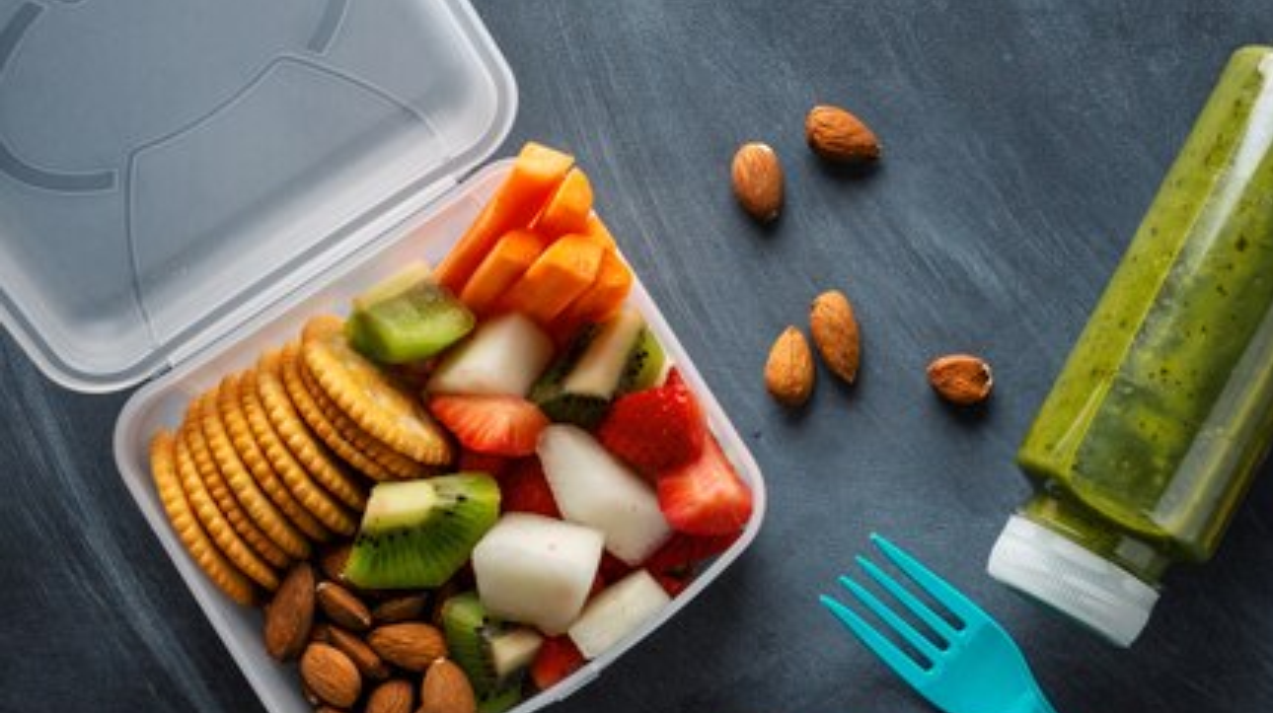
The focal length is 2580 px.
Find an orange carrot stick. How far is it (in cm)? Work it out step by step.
Location: (504, 211)
Edges: (442, 282), (558, 152)
Apparent size = √((558 - 442)² + (282 - 152)²) = 174 px
Actual size ≈ 4.0 cm
Depth = focal length × actual size / apparent size = 2580 × 4.0 / 174 = 59.3 cm
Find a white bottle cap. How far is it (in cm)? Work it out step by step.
Location: (1073, 581)
Edges: (999, 539), (1144, 619)
Apparent size = √((1144 - 999)² + (619 - 539)²) = 166 px
Actual size ≈ 3.9 cm
Depth = focal length × actual size / apparent size = 2580 × 3.9 / 166 = 60.6 cm
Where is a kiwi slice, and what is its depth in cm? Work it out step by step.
Location: (421, 531)
Edges: (347, 575), (495, 483)
Apparent size = √((495 - 347)² + (575 - 483)²) = 174 px
Actual size ≈ 4.0 cm
Depth = focal length × actual size / apparent size = 2580 × 4.0 / 174 = 59.3 cm
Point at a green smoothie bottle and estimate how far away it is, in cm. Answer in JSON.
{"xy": [1203, 332], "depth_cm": 59.6}
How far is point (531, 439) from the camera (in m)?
0.605
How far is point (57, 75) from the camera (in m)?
0.595
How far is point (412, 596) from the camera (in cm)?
60.8
